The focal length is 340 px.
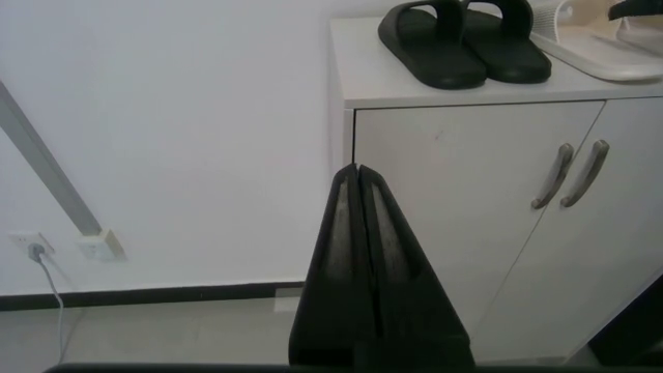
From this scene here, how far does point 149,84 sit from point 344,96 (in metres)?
0.447

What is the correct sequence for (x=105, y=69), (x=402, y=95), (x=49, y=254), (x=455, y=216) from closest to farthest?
(x=402, y=95) → (x=455, y=216) → (x=105, y=69) → (x=49, y=254)

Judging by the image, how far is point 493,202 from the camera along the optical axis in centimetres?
42.5

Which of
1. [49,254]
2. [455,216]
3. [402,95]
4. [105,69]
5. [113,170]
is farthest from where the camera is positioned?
[49,254]

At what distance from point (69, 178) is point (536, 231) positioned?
88.2 centimetres

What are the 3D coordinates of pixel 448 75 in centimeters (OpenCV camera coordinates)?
(11.7, -11.5, 32.7)

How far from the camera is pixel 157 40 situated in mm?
557

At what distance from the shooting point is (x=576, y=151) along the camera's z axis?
1.254 ft

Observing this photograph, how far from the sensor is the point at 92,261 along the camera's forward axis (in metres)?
0.886

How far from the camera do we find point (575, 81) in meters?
0.349

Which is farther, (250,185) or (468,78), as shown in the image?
(250,185)

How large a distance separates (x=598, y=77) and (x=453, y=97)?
17.7 centimetres

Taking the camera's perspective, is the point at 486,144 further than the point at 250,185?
No

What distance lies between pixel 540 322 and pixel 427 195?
489mm

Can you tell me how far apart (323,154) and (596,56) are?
0.464 metres

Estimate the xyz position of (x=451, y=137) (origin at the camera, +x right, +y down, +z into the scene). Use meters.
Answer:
(0.129, -0.058, 0.352)

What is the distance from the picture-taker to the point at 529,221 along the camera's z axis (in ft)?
1.504

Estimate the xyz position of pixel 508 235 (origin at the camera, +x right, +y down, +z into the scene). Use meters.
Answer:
(0.256, 0.061, 0.475)

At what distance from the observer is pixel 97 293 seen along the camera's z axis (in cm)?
96.6

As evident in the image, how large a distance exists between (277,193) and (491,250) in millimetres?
461

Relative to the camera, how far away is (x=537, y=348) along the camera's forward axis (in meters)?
0.771

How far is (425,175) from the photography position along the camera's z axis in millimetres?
382

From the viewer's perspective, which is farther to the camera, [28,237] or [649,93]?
[28,237]
